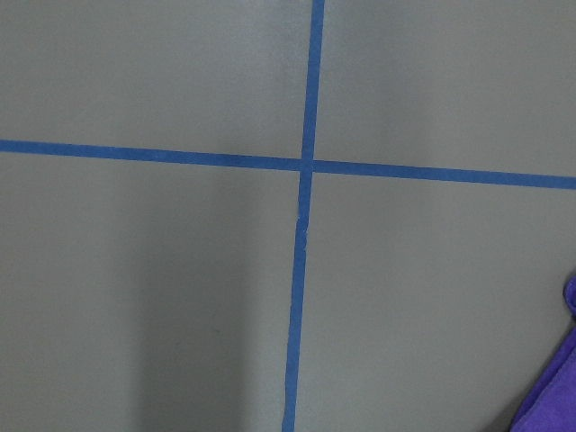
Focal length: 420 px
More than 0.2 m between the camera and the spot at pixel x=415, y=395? Yes.
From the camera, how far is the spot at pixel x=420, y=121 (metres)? 0.336 m.
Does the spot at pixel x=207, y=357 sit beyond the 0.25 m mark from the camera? Yes.
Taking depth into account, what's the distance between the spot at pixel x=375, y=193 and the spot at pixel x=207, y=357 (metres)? 0.188 m.
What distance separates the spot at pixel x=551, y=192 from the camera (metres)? 0.333 m.
